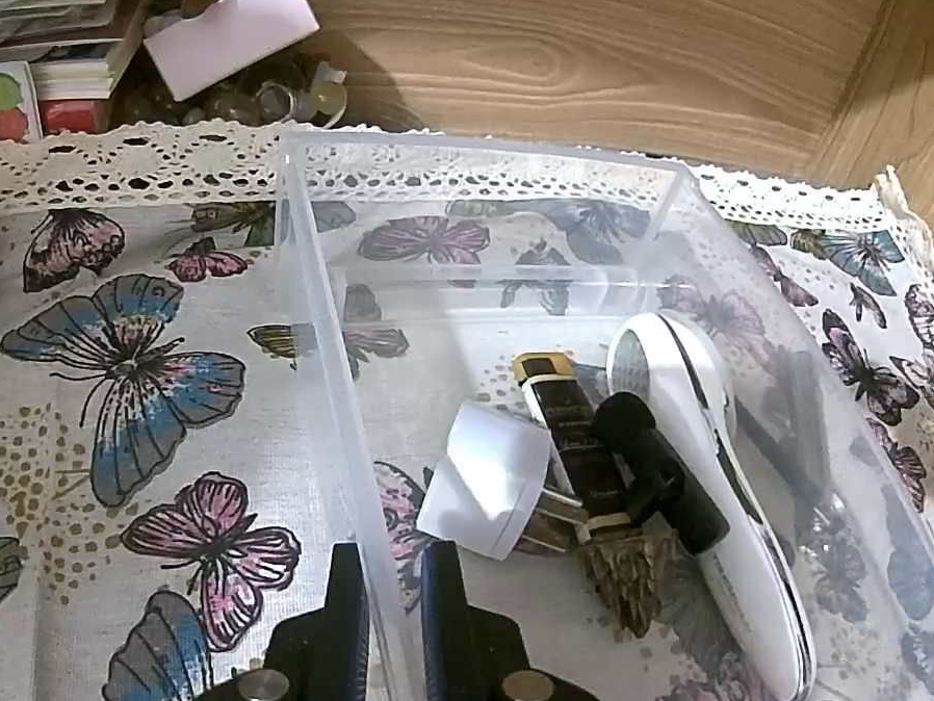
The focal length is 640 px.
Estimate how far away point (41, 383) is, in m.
0.21
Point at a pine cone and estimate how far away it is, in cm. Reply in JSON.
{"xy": [624, 573], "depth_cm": 17.9}
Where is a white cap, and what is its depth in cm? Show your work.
Pixel: (488, 477)
Edge pixels: (437, 462), (539, 501)
Span in the image = √((539 − 437)² + (501 − 462)²) = 109 px
True span ≈ 3.0 cm
Distance = focal length × true span / span in the image = 640 × 3.0 / 109 = 17.6 cm
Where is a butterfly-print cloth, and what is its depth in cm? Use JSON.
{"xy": [83, 458], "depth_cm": 19.4}
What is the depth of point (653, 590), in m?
0.18
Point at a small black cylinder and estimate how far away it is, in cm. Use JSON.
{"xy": [659, 467], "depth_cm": 19.0}
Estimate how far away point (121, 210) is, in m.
0.24
